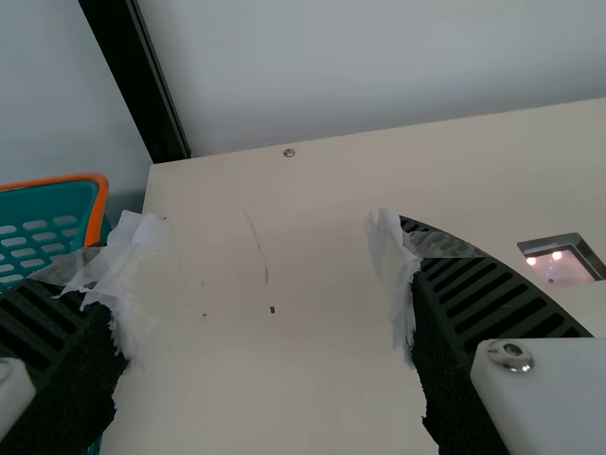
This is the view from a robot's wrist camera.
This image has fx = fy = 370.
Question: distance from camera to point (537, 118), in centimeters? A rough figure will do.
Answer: approx. 46cm

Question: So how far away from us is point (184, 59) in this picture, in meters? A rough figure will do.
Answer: approx. 0.41m

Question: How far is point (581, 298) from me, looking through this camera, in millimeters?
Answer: approx. 309mm

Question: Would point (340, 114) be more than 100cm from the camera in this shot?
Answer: no

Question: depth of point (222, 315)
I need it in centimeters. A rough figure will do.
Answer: approx. 31cm

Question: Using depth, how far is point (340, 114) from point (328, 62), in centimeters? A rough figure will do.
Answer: approx. 7cm

